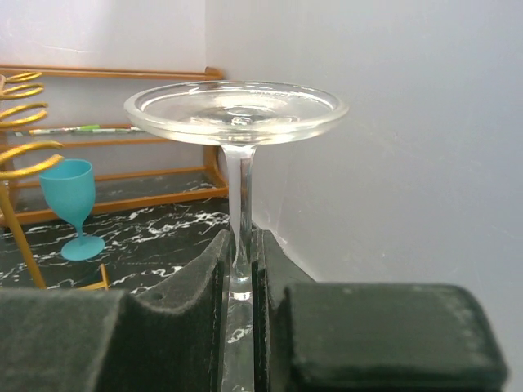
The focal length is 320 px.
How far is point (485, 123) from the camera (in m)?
0.328
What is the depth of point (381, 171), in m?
0.447
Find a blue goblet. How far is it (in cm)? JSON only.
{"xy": [68, 183], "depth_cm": 51.3}
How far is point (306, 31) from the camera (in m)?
0.527
